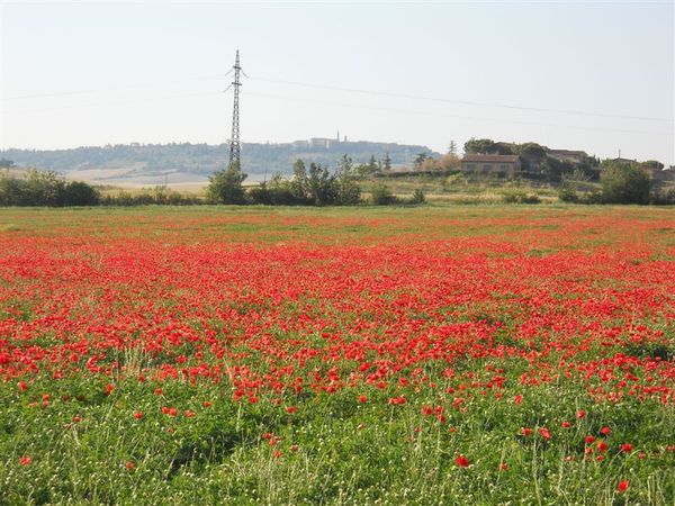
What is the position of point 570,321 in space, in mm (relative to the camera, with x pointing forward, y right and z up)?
(14078, 5257, -1533)

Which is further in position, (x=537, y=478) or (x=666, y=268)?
(x=666, y=268)

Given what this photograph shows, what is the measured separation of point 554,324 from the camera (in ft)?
45.8

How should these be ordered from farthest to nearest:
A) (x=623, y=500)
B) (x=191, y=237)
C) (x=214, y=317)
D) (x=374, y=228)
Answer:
(x=374, y=228) > (x=191, y=237) > (x=214, y=317) > (x=623, y=500)

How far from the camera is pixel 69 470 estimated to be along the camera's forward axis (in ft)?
22.4

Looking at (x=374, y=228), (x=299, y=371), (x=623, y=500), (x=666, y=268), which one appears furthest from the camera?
(x=374, y=228)

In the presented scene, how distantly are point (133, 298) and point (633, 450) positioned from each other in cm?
1271

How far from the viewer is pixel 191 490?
6547 mm

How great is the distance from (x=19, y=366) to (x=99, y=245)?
21.0 metres

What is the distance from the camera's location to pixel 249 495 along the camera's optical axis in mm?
6508

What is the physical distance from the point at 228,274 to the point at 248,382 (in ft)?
38.8

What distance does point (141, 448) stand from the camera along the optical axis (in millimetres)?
7273

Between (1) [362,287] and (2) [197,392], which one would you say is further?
(1) [362,287]

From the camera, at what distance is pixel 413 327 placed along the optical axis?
1326cm

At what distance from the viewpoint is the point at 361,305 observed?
15578mm

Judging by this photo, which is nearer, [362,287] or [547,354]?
[547,354]

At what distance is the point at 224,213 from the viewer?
62469 millimetres

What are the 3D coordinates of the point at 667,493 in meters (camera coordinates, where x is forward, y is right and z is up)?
(6.62, 3.50, -2.55)

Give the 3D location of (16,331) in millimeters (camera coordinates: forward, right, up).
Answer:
(12195, -6266, -1525)

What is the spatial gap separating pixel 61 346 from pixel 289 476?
5987 millimetres

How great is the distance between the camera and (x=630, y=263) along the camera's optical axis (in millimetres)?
25797

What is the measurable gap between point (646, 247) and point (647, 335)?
21.2m

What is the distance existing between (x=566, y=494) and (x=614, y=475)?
1.06 metres
